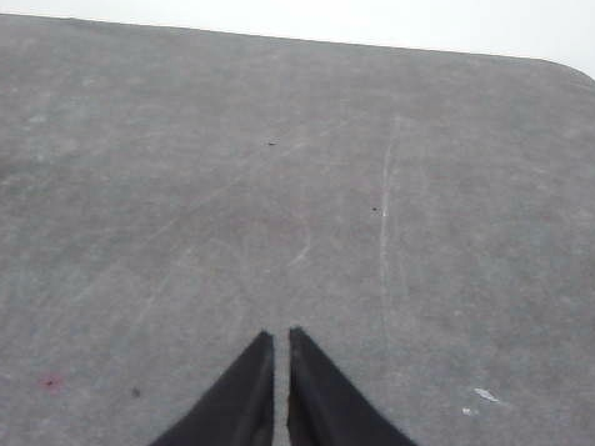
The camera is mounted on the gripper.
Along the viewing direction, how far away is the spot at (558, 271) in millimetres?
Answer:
348 millimetres
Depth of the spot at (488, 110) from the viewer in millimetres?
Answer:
556 millimetres
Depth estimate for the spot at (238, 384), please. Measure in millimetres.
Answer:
98 millimetres
